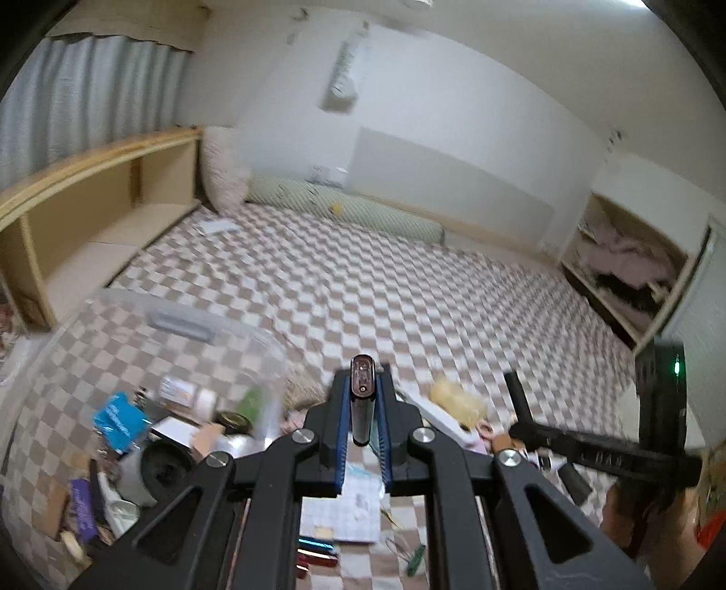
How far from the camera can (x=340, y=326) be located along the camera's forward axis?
2.086 ft

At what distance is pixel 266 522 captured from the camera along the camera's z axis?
0.05m

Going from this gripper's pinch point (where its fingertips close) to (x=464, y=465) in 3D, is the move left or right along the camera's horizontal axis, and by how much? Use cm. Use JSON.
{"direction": "right", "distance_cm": 2.8}

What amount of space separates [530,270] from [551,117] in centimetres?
85.6

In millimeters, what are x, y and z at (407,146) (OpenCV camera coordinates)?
(210, -727, 1067)

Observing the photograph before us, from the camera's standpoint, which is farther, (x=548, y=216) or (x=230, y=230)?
(x=548, y=216)

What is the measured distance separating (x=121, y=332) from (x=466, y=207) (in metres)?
1.41

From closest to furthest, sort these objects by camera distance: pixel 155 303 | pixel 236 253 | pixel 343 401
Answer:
pixel 343 401, pixel 155 303, pixel 236 253

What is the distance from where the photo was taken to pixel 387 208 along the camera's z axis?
117.6 centimetres

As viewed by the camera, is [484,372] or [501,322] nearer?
[484,372]

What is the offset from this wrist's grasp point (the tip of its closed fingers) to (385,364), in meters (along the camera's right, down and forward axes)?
(0.054, 0.077, 0.448)

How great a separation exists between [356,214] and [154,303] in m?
0.98

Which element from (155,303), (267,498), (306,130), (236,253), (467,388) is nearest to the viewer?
(267,498)

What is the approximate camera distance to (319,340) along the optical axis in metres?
0.59

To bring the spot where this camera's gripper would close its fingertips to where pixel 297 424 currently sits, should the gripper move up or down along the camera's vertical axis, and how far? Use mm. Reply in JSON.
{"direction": "down", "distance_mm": 129}

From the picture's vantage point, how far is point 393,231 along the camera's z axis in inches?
45.43

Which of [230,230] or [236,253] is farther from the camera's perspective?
[230,230]

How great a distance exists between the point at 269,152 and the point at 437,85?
2.626 feet

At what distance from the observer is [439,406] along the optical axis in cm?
50.4

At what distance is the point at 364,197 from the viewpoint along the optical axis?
1.21 m

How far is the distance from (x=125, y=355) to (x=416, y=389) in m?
0.57

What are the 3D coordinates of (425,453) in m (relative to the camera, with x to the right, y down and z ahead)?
(0.019, 0.041, 0.072)

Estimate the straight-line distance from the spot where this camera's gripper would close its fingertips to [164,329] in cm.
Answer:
26.7

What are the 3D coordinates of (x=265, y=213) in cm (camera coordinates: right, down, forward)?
(-36.6, -37.7, 98.5)

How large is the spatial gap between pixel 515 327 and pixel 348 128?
1.03 m

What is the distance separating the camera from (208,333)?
277 millimetres

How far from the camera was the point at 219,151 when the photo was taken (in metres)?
0.75
